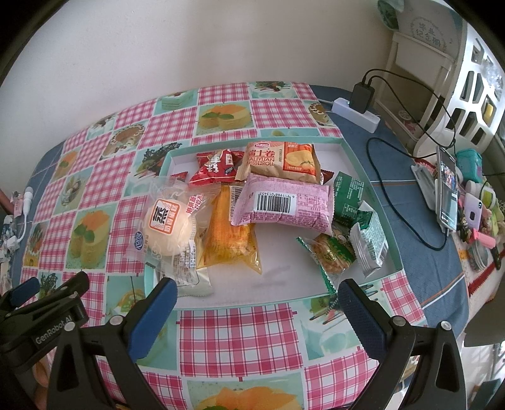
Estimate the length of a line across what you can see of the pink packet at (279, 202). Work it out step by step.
True span ≈ 10.2 cm
Endpoints: (238, 199), (333, 208)
Span in the image = √((333 − 238)² + (208 − 199)²) = 95 px
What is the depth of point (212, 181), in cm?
23.8
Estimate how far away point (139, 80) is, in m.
0.369
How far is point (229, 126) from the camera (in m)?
0.344
